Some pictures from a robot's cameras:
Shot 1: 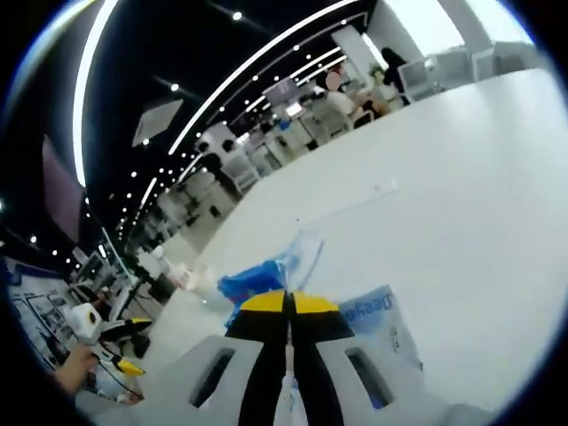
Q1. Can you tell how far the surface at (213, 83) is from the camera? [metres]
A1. 3.13 meters

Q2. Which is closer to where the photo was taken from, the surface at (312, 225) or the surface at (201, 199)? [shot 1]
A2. the surface at (312, 225)

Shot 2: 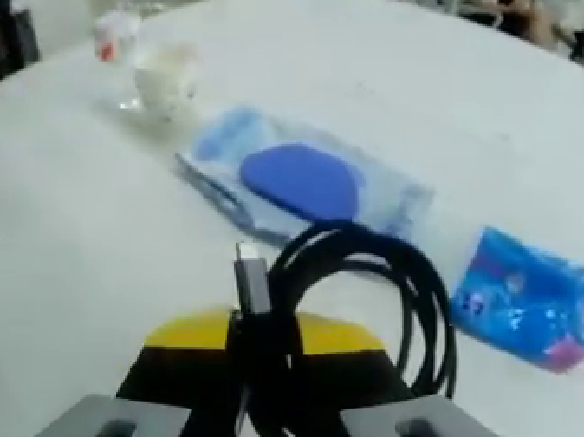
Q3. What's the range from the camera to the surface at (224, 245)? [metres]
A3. 0.28 meters

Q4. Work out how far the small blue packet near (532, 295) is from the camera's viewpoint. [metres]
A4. 0.23 meters

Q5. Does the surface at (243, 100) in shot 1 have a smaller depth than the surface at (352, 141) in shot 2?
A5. no

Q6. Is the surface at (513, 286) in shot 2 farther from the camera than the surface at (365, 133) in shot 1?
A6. no

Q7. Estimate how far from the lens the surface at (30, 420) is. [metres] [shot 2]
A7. 0.16 meters

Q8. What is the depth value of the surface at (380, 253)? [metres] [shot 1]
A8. 0.23 meters

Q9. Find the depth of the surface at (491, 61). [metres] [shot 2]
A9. 0.59 meters

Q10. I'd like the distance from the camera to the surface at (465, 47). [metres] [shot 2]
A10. 0.63 meters

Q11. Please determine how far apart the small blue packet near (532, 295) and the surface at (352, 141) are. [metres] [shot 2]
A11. 0.24 meters

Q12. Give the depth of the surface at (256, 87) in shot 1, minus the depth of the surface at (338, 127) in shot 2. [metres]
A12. 4.10 meters

